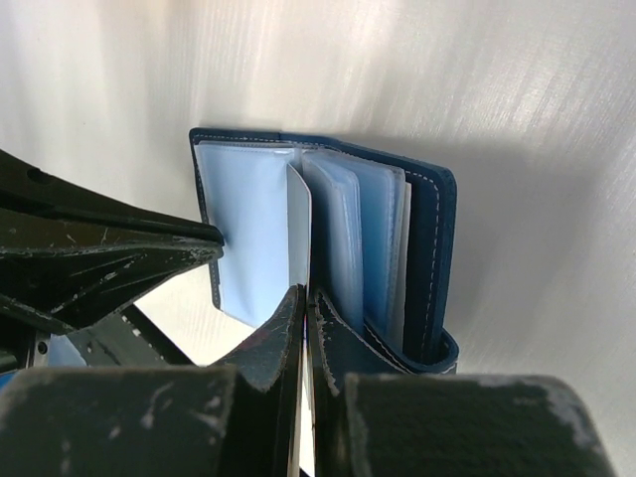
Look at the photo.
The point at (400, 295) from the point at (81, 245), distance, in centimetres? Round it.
About 12cm.
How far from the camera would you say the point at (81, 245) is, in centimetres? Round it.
About 15cm.
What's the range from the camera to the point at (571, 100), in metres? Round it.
About 0.10m.
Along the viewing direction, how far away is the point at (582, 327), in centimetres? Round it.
About 12cm.
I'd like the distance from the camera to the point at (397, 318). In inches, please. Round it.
About 5in.
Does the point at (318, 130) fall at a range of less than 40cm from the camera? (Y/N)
Y.
